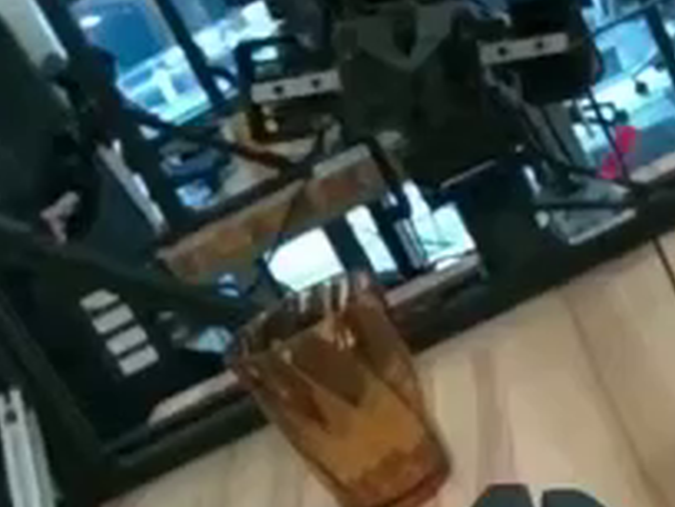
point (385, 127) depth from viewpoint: 57.7 cm
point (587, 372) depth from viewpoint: 59.3 cm
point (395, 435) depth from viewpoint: 55.6 cm
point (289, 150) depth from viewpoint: 68.9 cm
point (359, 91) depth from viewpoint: 57.6 cm
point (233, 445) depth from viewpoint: 79.0 cm
